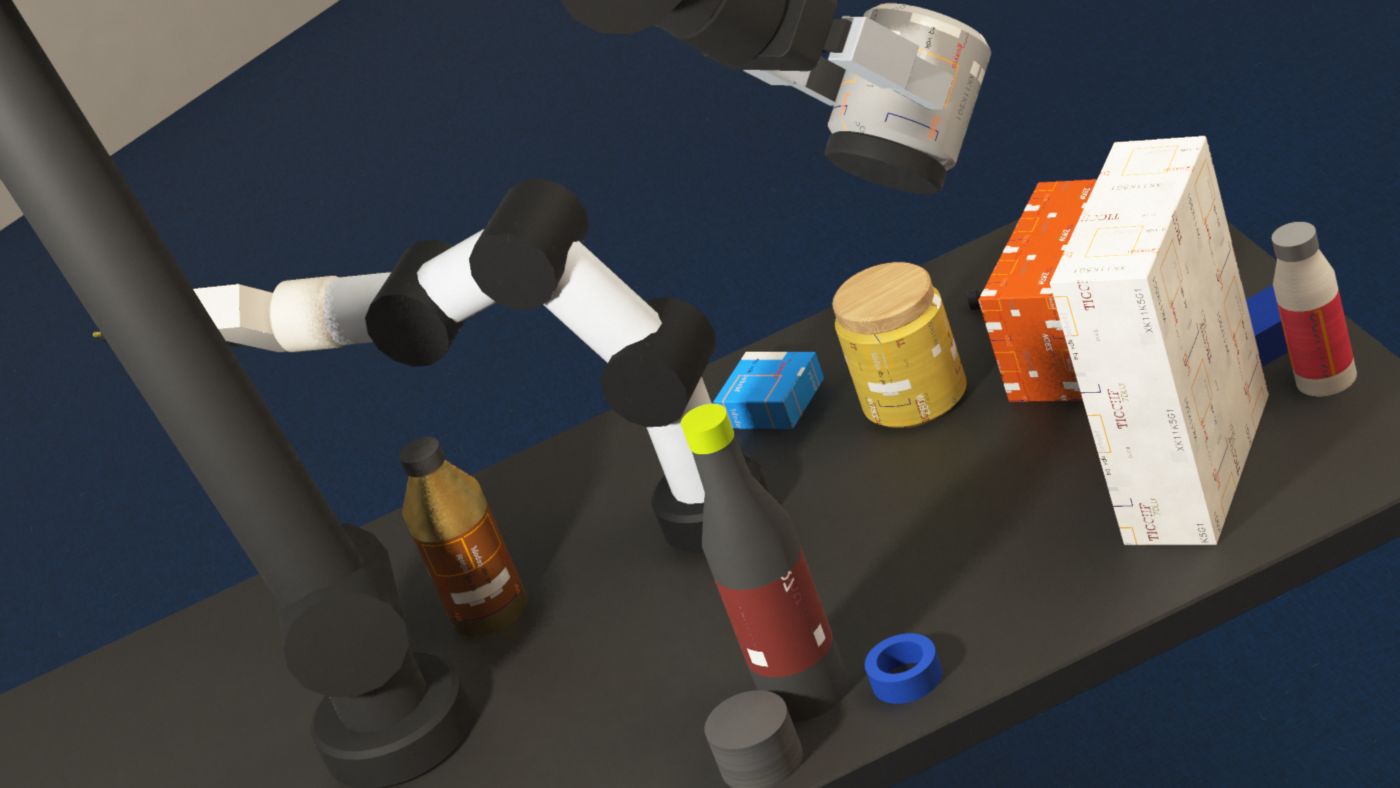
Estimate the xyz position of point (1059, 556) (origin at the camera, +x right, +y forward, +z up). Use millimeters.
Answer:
(245, 1959, -111)

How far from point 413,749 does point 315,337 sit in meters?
0.329

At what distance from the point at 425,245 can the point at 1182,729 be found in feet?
3.246

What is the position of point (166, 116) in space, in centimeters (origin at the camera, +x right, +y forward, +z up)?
(-85.3, 459.0, 44.4)

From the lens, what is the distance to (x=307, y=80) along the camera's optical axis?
4.541m

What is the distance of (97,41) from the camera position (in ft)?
14.682

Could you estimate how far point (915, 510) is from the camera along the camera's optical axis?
2.052 m

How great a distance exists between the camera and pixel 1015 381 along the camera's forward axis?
6.929 feet

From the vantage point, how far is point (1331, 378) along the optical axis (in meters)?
2.007

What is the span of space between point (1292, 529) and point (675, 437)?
17.27 inches

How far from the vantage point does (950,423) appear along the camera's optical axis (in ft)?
6.980

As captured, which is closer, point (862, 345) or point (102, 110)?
point (862, 345)

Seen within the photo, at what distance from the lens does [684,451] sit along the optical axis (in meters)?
2.054

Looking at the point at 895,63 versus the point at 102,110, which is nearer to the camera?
the point at 895,63

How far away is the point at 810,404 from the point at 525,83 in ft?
7.099

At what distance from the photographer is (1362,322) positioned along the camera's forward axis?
123.84 inches

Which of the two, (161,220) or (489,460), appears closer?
(489,460)
